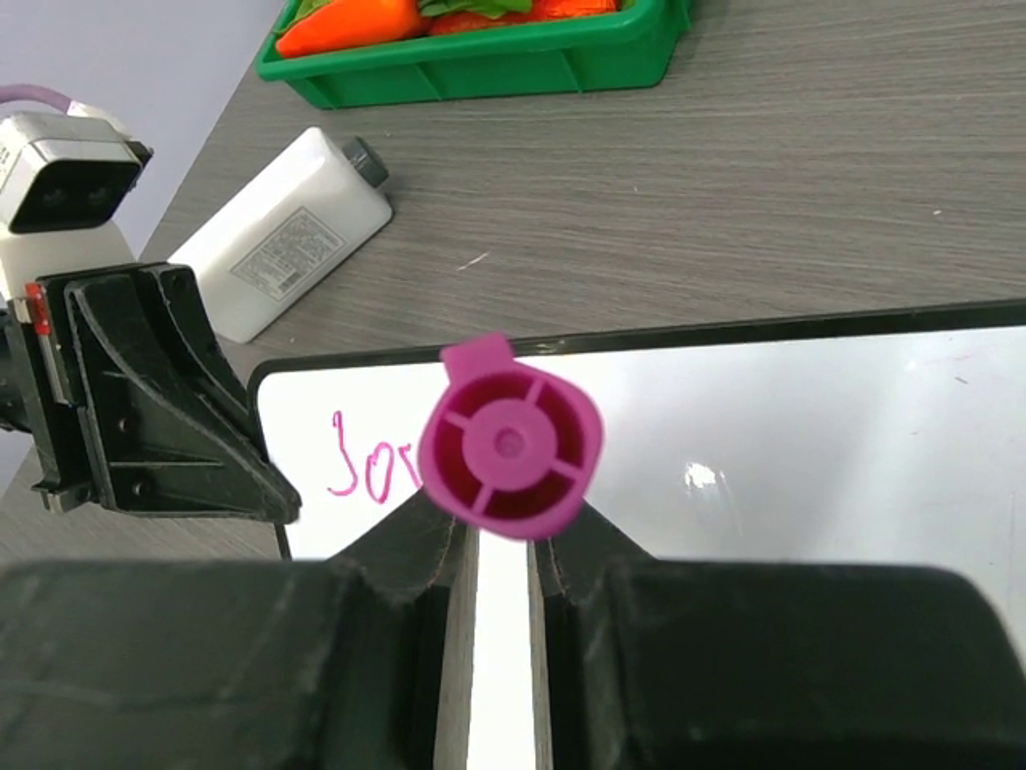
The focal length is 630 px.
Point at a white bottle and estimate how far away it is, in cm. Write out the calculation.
Location: (315, 204)
Edges: (247, 186), (323, 275)
Size in pixels = sqrt((323 - 247)^2 + (275 - 186)^2) = 117 px
Actual size ≈ 7.9 cm
Distance from the camera = focal length * actual size / size in pixels = 630 * 7.9 / 117 = 42.5 cm
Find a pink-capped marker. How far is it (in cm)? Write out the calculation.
Location: (510, 441)
Edges: (430, 418), (597, 457)
Size in pixels = sqrt((597 - 430)^2 + (457 - 418)^2) = 171 px
Actual size ≈ 1.8 cm
Distance from the camera = focal length * actual size / size in pixels = 630 * 1.8 / 171 = 6.6 cm
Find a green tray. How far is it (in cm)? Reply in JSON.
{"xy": [621, 48], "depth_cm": 36.5}
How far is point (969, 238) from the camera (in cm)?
27.3
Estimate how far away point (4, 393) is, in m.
0.269
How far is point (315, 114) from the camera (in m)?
0.574
